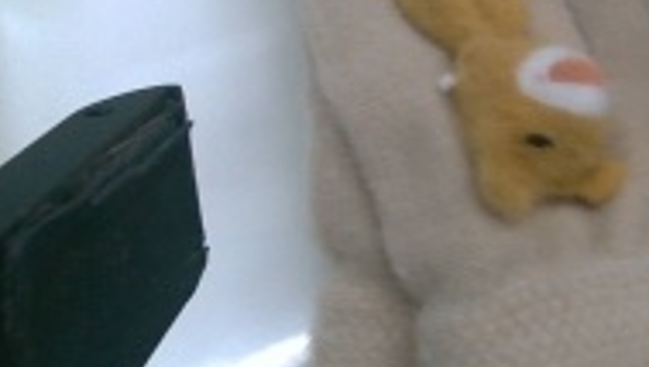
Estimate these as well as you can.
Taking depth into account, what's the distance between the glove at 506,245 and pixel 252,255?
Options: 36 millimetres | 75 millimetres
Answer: 75 millimetres
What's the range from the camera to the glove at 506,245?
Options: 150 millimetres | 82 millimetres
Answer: 150 millimetres
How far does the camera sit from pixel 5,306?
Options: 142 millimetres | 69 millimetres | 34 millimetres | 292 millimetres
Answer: 69 millimetres
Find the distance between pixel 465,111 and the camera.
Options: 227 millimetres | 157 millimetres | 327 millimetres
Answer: 157 millimetres
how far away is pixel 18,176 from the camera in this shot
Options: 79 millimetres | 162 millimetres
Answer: 79 millimetres
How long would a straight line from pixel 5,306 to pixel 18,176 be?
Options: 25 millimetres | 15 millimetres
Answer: 15 millimetres
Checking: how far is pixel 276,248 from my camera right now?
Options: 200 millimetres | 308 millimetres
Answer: 200 millimetres
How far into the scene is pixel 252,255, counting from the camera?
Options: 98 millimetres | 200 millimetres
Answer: 200 millimetres
